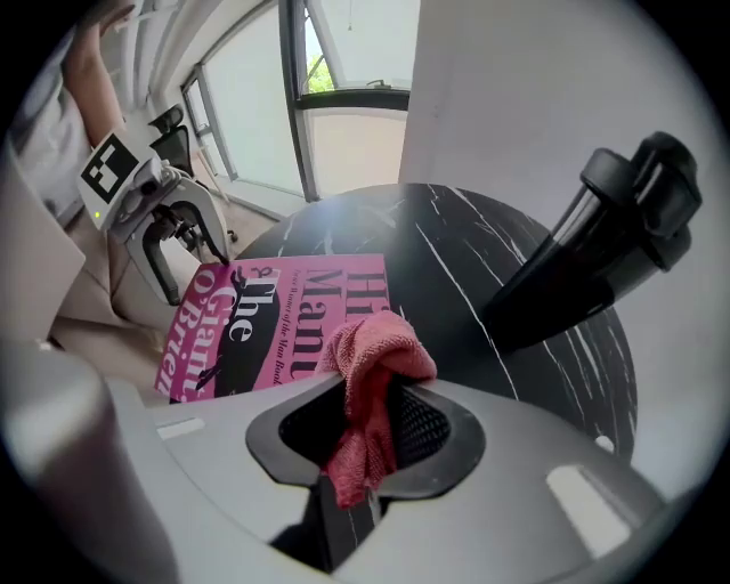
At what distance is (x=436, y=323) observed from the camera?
0.17 m

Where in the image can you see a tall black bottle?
(610, 245)

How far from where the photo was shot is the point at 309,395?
0.07 metres

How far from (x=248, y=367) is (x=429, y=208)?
1.162 feet

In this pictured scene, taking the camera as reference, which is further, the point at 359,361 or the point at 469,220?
the point at 469,220

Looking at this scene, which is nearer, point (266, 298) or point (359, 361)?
point (359, 361)

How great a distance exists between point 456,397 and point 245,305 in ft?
0.60

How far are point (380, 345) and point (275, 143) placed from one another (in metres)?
1.98

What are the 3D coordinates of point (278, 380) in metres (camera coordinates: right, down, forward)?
(-0.066, 0.071, 0.116)

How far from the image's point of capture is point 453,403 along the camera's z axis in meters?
0.06

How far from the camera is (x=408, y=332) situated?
3.78 inches

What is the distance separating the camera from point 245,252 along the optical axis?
0.23 m

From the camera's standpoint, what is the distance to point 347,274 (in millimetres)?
170

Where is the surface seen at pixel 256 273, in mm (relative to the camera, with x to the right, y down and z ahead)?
(-120, -17, 172)

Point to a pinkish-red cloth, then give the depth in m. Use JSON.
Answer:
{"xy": [371, 353], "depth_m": 0.087}

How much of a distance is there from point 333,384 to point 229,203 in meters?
2.56

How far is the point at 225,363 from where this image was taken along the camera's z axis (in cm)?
11.9

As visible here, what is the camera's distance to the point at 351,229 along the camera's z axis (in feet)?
0.84

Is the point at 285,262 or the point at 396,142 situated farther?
the point at 396,142
